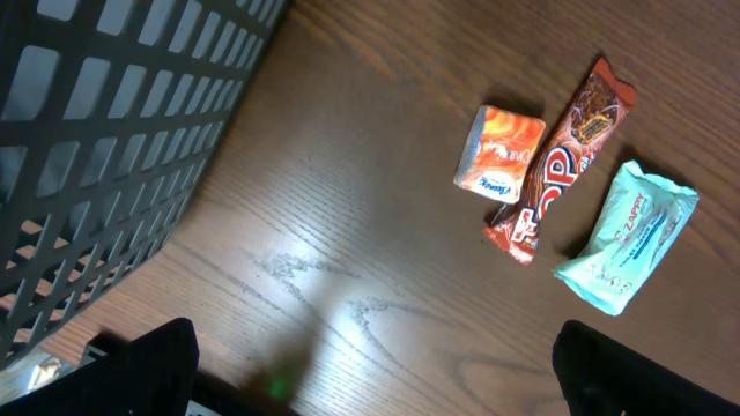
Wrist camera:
[INFO] the orange packet located at <504, 134> span across: 5 cm
[INFO] the pale green packet located at <649, 206> camera distance: 31 cm
[INFO] Euclidean the pale green packet located at <649, 206>–the orange packet located at <504, 134>: 13 cm
